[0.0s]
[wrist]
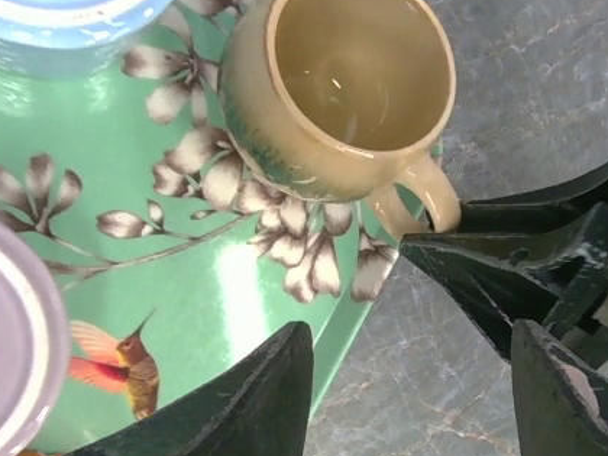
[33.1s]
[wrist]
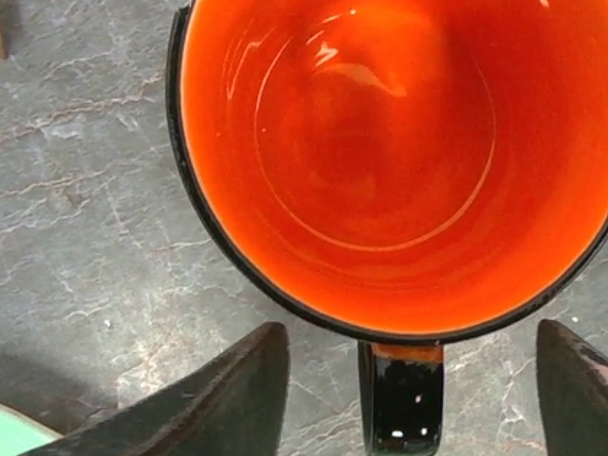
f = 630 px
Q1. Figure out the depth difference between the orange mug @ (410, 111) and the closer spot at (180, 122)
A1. 0.073 meters

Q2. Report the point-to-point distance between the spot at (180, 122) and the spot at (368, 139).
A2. 0.086 meters

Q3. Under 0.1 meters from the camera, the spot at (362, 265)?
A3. no

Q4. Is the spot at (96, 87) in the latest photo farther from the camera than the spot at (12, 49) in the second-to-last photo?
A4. no

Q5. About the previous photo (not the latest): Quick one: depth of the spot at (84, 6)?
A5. 0.232 meters

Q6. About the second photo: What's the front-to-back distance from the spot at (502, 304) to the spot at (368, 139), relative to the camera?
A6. 0.072 meters

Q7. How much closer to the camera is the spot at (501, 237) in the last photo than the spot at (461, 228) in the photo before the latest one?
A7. 0.133 meters

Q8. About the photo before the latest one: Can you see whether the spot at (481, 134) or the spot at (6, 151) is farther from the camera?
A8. the spot at (481, 134)

